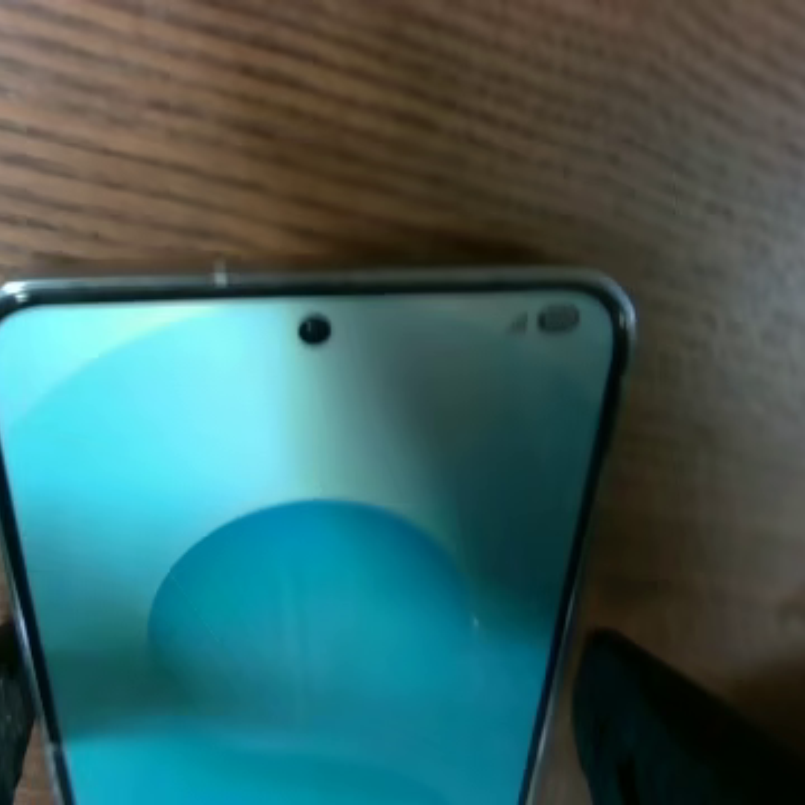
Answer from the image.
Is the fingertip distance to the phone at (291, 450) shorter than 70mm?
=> yes
